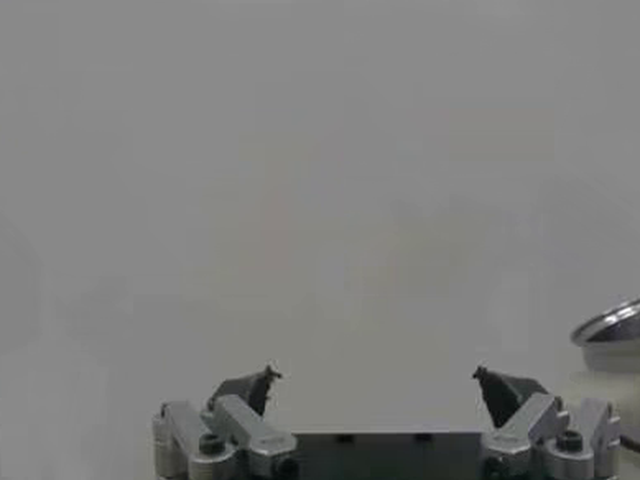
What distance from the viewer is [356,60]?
636 millimetres

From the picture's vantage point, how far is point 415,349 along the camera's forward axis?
0.621m

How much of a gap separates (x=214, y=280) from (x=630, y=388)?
17.90 inches

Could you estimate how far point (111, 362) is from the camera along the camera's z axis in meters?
0.649

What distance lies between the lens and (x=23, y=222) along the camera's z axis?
25.94 inches

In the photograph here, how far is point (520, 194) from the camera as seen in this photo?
619 mm

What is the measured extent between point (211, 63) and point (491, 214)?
0.372 m

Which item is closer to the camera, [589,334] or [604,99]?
[589,334]

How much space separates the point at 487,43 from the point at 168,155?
1.299ft

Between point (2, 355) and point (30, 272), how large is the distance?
0.106 meters

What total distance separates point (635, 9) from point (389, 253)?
41.2 cm

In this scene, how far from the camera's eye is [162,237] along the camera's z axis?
0.647m

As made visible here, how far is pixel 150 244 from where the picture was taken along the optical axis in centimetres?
64.8

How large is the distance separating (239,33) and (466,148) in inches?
11.74

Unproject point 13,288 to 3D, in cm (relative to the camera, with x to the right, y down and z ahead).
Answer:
(-36.4, 5.8, 65.9)

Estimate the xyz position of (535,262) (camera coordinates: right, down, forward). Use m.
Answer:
(0.250, 0.026, 0.615)

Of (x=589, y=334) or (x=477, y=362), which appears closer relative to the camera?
(x=589, y=334)

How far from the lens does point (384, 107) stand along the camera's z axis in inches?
24.90

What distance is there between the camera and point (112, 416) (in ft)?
2.127

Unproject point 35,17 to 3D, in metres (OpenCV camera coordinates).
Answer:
(-0.336, -0.263, 0.660)
